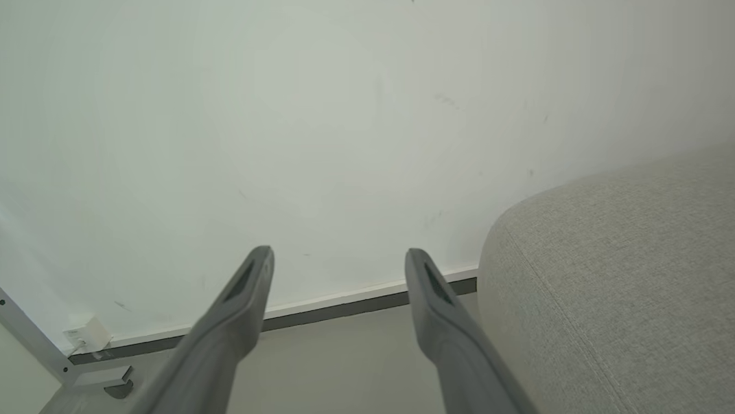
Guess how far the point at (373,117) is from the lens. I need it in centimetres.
61.3cm
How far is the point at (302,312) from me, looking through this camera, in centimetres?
81.2cm
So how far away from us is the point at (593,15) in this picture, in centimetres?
54.2cm
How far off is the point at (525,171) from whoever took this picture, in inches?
25.7in
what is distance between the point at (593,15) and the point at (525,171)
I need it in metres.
0.255m
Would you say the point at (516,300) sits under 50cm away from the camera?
yep
